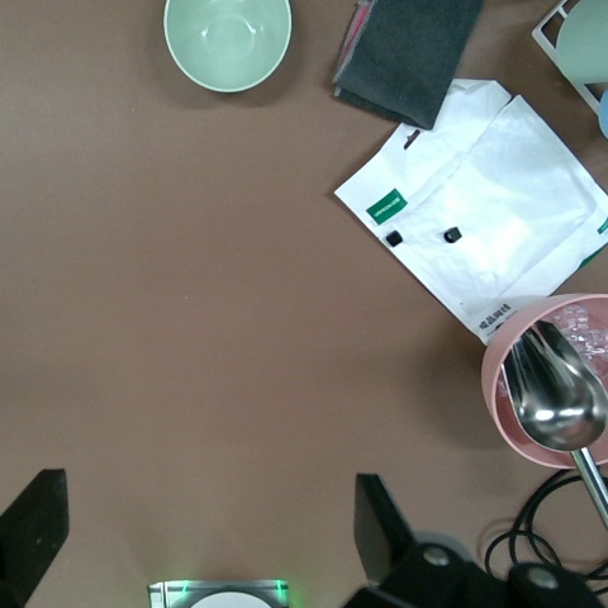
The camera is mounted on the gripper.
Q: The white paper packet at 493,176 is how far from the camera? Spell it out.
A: Fifty-four centimetres.
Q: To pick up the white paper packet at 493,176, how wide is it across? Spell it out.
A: Twenty-one centimetres.
